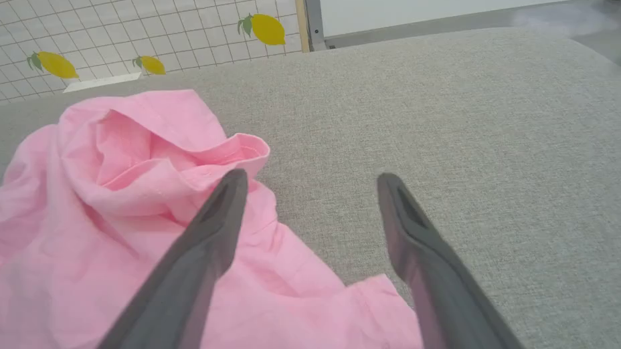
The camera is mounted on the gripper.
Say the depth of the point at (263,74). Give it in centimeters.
Looks like 36.1 centimeters.
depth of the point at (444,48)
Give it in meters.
0.360 meters.
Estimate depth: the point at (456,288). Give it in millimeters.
Maybe 71 millimeters.
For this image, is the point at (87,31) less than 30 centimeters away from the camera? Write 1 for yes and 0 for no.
0
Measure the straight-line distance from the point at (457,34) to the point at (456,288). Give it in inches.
~15.6 inches
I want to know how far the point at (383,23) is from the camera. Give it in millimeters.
Around 1031 millimeters.
